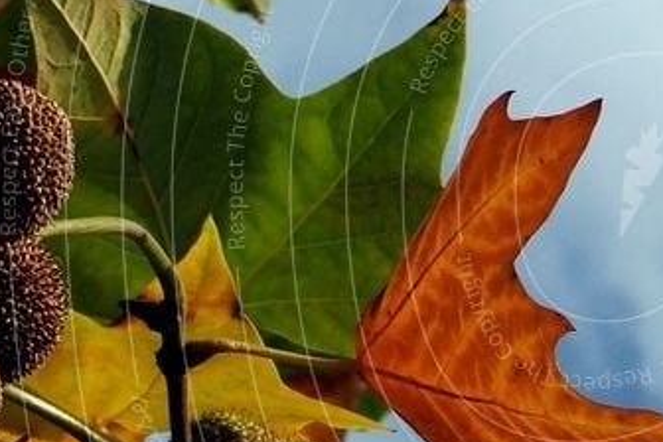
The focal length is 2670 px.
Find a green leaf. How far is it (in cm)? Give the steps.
Position in the image: (243, 154)
Edges: (38, 79), (421, 218)
Size in pixels = √((421 - 38)² + (218 - 79)²) = 407 px
True size ≈ 7.1 cm
Distance = focal length · true size / size in pixels = 2670 · 7.1 / 407 = 46.6 cm
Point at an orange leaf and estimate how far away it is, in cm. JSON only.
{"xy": [506, 348], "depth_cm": 47.1}
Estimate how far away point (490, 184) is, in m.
0.465
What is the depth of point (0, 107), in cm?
38.8
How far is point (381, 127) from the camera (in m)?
0.466
